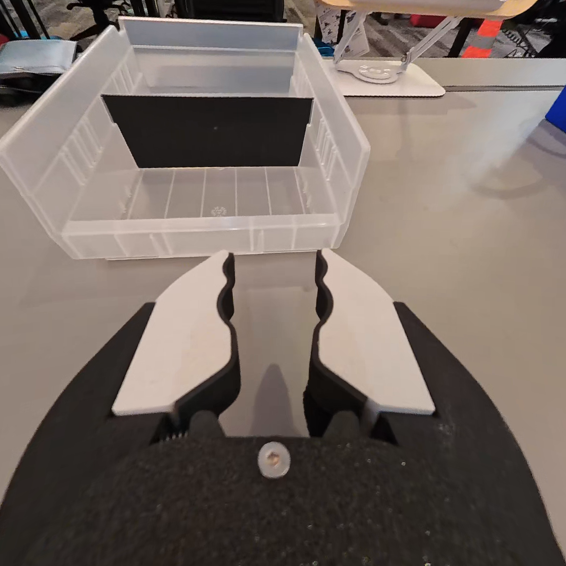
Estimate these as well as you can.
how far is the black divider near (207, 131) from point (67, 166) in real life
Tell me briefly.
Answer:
Roughly 13.3 cm in a straight line.
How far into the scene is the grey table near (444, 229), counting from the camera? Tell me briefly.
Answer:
Somewhere near 27.7 cm.
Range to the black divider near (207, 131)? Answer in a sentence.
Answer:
It's 27.0 cm away.
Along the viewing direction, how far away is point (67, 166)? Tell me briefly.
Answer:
About 18.7 cm from the camera.
